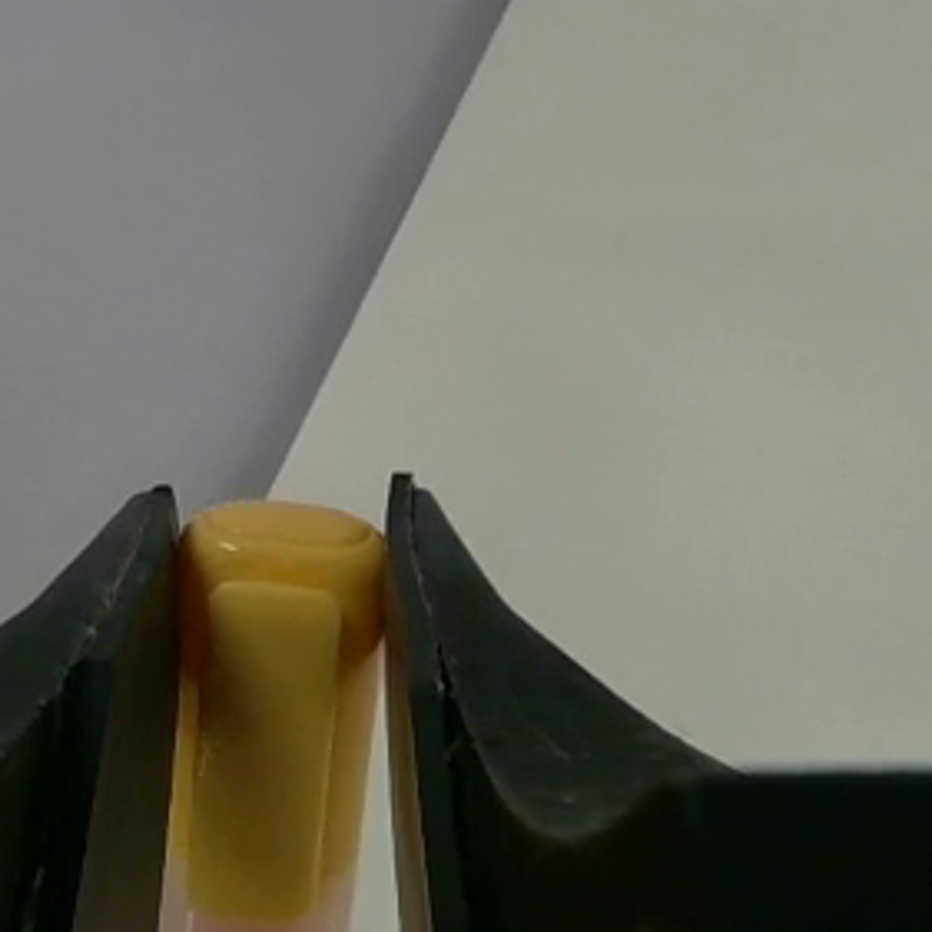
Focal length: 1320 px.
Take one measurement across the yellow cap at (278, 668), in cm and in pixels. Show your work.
Real size: about 4.8 cm
Opposite edges: (271, 917), (283, 506)
Apparent size = sqrt((283 - 271)^2 + (917 - 506)^2) = 411 px
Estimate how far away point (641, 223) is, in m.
0.470
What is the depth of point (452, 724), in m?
0.085
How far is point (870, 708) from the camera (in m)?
0.322
